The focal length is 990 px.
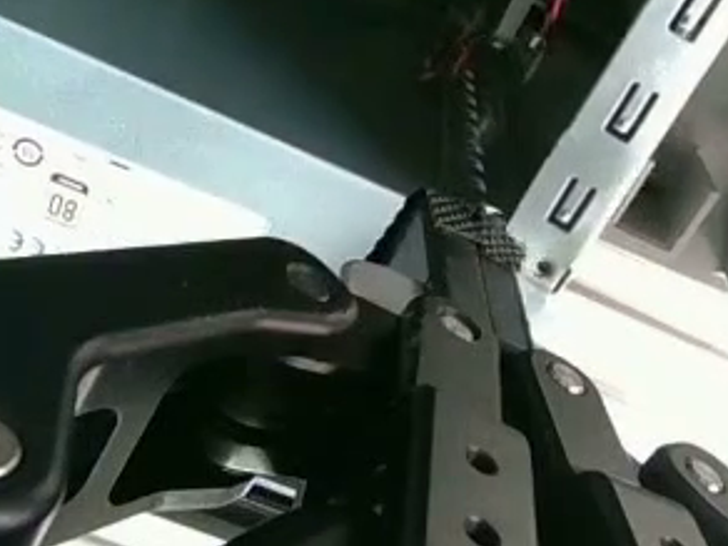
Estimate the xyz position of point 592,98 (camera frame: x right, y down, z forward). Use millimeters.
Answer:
(43, -33, 188)

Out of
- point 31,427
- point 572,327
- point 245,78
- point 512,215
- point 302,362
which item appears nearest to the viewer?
point 31,427

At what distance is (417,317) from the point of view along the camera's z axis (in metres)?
0.122

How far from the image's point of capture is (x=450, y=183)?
0.748 feet

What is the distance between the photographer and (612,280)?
40.5 cm

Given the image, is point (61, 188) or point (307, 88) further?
point (307, 88)

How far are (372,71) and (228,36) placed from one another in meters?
0.043

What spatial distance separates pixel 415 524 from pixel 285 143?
0.463 ft

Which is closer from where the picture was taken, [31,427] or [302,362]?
[31,427]

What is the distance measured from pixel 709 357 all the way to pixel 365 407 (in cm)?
34.1

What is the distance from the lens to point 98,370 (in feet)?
0.289

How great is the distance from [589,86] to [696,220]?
0.165 meters

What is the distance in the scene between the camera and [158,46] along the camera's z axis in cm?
22.2

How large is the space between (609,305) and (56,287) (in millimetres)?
345

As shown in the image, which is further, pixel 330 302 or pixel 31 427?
pixel 330 302

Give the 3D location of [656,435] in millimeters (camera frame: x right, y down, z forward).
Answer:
(133, 74, 443)

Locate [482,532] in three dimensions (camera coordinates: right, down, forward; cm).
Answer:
(1.0, 2.3, 8.5)

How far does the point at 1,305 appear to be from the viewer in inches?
3.42

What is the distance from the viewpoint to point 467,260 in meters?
0.146

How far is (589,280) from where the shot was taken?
406 millimetres

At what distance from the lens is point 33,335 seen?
0.085m

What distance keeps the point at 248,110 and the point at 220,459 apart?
123mm

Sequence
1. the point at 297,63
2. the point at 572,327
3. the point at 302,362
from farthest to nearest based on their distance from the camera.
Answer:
the point at 572,327 → the point at 297,63 → the point at 302,362
